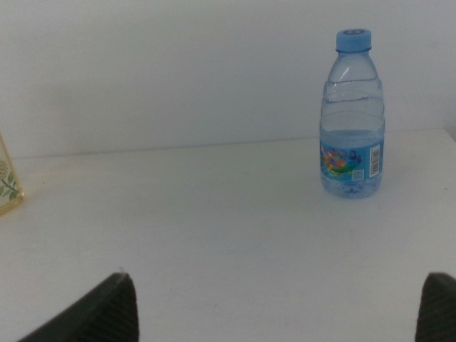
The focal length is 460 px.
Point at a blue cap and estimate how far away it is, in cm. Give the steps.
Pixel: (354, 39)
Endpoints: (336, 40), (370, 40)
Apparent span = 370 - 336 = 34 px
True span ≈ 3.1 cm
Depth = focal length * true span / apparent span = 460 * 3.1 / 34 = 41.9 cm
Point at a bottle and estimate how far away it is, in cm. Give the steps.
Pixel: (351, 122)
Endpoints: (352, 30), (352, 197)
Apparent span = 197 - 30 = 167 px
True span ≈ 16.4 cm
Depth = focal length * true span / apparent span = 460 * 16.4 / 167 = 45.2 cm
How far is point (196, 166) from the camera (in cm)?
59.7
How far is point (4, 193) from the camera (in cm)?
52.2
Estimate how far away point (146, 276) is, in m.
0.404
